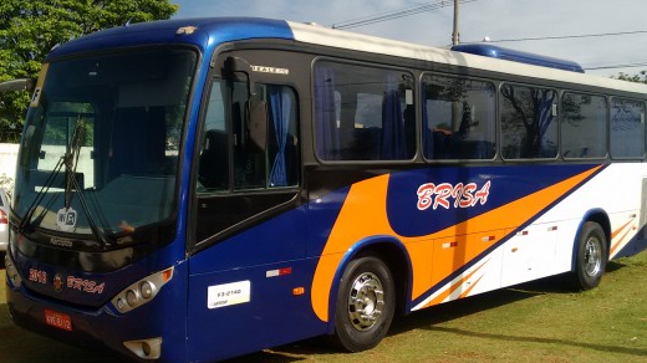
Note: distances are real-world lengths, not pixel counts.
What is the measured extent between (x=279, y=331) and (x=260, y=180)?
4.27 ft

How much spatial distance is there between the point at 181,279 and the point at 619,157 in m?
8.23

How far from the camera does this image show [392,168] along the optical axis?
713 centimetres

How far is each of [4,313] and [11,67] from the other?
62.5 feet

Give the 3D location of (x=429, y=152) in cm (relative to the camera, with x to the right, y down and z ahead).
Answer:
(116, -32, 761)

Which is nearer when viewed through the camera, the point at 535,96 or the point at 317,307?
the point at 317,307

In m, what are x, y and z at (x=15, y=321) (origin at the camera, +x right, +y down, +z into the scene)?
(-2.72, 1.24, 6.14)

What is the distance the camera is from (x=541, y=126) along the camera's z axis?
9.45 meters

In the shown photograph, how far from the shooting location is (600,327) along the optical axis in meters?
8.09

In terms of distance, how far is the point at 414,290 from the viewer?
742cm

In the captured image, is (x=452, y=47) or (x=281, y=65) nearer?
(x=281, y=65)

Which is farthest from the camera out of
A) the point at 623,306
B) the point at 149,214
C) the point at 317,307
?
the point at 623,306

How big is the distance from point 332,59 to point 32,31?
22.0 meters

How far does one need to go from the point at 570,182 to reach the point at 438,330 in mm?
3387

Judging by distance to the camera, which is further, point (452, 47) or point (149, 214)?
point (452, 47)

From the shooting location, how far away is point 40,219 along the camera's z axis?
5854mm

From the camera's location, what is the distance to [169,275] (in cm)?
513

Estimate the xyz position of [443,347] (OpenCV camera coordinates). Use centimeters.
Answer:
(124, 172, 718)

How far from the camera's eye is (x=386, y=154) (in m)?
7.10

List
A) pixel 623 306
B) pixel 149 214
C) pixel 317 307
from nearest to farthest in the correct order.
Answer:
pixel 149 214 < pixel 317 307 < pixel 623 306

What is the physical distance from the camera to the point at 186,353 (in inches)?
206

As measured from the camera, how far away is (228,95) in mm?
5594

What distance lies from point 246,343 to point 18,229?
7.41 feet
